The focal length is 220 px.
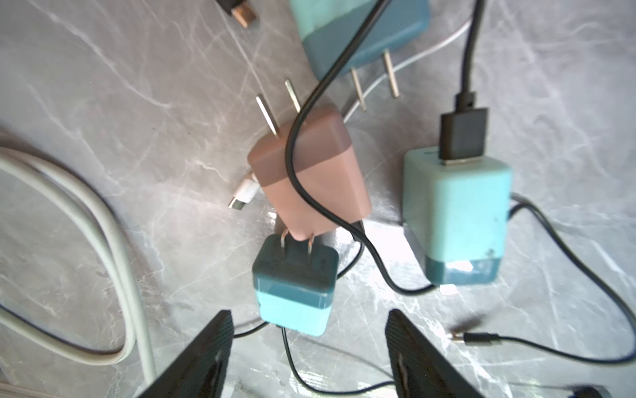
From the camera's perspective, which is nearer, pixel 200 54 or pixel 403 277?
pixel 200 54

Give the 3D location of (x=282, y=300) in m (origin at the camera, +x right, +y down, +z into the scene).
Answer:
(-0.014, 0.048, 0.109)

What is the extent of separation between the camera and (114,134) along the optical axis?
121mm

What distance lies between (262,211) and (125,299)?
123 millimetres

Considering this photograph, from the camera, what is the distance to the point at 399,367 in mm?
90

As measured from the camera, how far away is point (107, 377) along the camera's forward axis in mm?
215

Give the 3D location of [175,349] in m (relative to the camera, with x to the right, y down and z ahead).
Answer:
(-0.114, 0.122, 0.188)

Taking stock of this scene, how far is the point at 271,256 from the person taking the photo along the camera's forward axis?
0.360 feet

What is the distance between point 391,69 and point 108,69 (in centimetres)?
13.3

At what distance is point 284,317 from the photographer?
4.53 inches

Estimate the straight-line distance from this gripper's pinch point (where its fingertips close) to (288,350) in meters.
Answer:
0.094

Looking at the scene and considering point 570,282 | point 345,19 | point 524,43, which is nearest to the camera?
point 345,19

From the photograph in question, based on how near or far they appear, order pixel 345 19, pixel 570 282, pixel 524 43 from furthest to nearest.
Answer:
pixel 570 282, pixel 524 43, pixel 345 19

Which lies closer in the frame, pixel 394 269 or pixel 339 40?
pixel 339 40

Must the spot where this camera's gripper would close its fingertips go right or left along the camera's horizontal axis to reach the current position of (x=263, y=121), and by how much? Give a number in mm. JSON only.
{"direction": "left", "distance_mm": 24}

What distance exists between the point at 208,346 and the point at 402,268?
0.360ft

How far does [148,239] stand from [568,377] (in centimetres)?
30.3

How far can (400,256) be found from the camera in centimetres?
13.3

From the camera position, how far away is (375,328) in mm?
157

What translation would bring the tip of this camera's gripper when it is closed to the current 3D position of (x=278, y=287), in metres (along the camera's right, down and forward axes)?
(-0.015, -0.010, 0.010)

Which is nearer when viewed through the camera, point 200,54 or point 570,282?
point 200,54

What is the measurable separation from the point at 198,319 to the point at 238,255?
0.071 metres

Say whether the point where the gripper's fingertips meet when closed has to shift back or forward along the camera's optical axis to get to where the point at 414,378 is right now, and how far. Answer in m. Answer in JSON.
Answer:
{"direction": "back", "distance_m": 0.017}

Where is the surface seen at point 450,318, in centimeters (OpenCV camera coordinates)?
(9.2, 7.6, 14.7)

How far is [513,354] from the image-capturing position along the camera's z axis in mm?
153

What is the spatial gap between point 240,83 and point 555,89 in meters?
0.139

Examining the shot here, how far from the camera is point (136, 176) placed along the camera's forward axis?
0.130 meters
